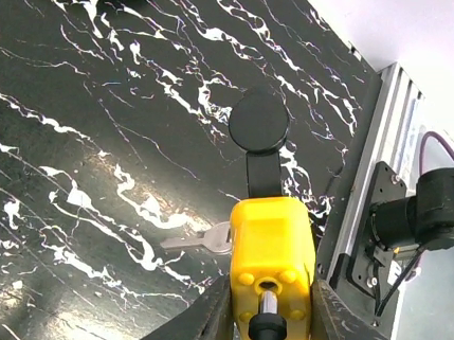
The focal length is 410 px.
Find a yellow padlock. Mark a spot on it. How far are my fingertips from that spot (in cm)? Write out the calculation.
Where the fingertips would meet: at (270, 286), depth ≈ 14.9 cm
Yellow padlock: at (272, 242), depth ≈ 13.0 cm
Ahead = object depth - fingertip depth = 13.0 - 14.9 = -1.9 cm
Right of the fingertips ≈ 0.1 cm
Down from the fingertips ≈ -1.6 cm
Distance = √(ahead² + right² + down²) = √((-1.9)² + 0.1² + (-1.6)²) = 2.5 cm
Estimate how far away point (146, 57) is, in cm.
39.7
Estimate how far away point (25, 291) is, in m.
0.298
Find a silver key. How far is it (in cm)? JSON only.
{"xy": [216, 239], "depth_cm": 40.5}
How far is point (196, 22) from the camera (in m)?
0.444
